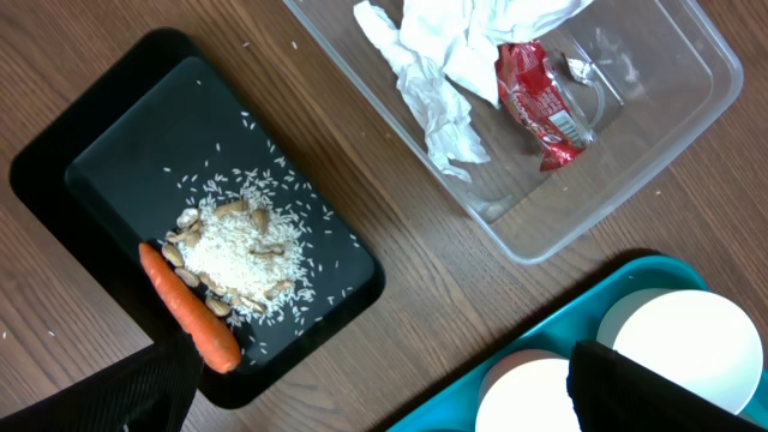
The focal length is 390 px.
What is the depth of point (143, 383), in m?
0.074
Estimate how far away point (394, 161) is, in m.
0.338
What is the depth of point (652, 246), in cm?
34.5
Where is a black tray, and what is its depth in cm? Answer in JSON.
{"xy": [148, 121], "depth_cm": 33.0}
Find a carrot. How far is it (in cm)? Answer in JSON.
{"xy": [217, 347], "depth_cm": 32.7}
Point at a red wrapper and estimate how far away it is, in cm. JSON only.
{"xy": [529, 91], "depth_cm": 31.6}
